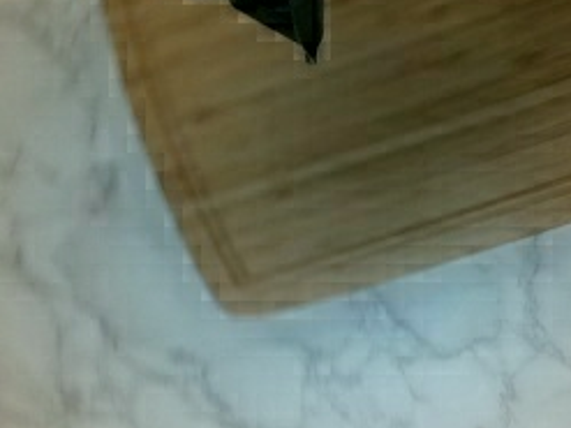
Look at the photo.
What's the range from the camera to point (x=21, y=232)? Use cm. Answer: 45.3 centimeters.
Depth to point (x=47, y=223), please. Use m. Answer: 0.451 meters.
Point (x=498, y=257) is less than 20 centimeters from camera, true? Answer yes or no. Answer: No.
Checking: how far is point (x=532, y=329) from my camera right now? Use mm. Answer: 392 millimeters.
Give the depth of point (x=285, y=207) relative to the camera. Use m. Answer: 0.411 meters.
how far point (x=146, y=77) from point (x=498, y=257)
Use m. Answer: 0.232 meters.
